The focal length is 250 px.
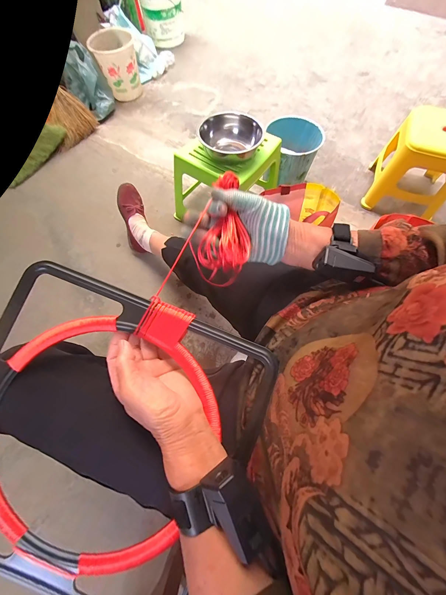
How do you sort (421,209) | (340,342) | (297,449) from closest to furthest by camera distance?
1. (297,449)
2. (340,342)
3. (421,209)

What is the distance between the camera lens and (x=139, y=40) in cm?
137.5

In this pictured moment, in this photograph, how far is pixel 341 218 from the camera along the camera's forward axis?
1.07 meters

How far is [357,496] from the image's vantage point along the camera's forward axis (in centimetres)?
14.0

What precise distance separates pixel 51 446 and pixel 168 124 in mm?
1500

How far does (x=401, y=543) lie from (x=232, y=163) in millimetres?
864

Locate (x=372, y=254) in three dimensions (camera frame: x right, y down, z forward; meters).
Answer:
(0.195, -0.056, 0.325)

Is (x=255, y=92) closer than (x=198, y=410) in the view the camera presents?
No

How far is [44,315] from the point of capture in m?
0.83

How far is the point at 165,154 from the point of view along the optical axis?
121.4 centimetres

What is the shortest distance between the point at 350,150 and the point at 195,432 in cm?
139.5

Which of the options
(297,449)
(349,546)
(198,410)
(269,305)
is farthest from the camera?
(269,305)

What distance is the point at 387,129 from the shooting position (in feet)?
3.99

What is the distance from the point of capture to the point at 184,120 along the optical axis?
132.1 cm

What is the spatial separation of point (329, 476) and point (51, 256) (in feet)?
4.03

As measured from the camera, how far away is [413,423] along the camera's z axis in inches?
5.65

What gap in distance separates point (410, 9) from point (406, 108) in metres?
0.99

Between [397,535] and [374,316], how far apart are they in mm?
153

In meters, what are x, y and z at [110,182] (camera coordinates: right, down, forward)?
(-0.520, -0.532, 1.151)

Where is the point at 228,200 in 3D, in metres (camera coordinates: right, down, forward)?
(0.008, -0.128, 0.328)

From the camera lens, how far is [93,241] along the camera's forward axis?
1.03m

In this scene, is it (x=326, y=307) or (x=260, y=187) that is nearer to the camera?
(x=326, y=307)

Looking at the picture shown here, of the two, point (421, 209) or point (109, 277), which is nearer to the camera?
point (109, 277)
